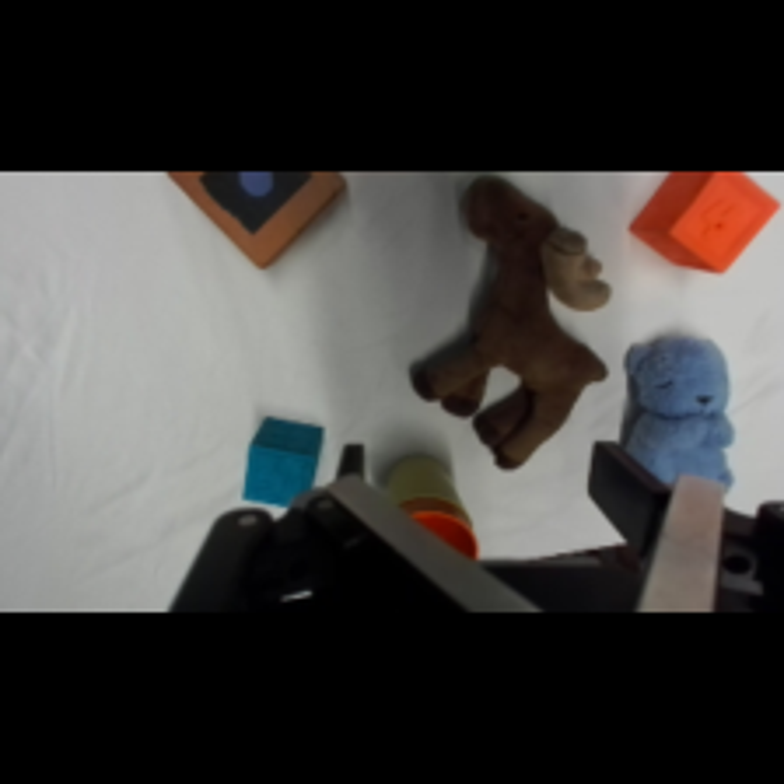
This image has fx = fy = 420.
measured distance the orange cup at column 428, row 498 to the blue cube at column 285, row 460 ... 12.4cm
measured distance the orange cube at column 705, row 218 to the brown plush animal at column 516, row 323 ... 14.4cm
measured distance the blue plush at column 680, row 407 to the wooden block at column 260, row 201 ... 35.3cm
